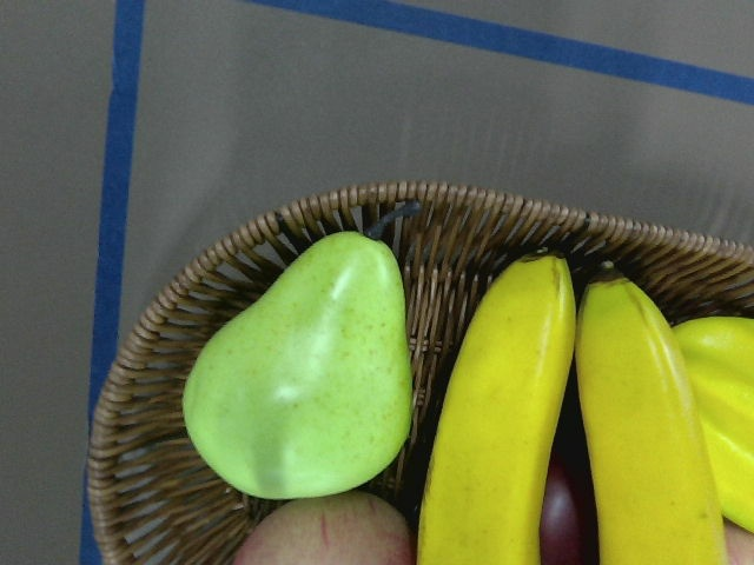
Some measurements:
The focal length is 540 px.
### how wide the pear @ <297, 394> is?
Around 7.8 centimetres, I'd say.

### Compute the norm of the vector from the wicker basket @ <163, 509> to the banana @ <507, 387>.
I get 14.6 centimetres.

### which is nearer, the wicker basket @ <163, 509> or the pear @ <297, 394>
The pear is nearer.

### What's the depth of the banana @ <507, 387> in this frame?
Maybe 16.1 centimetres.

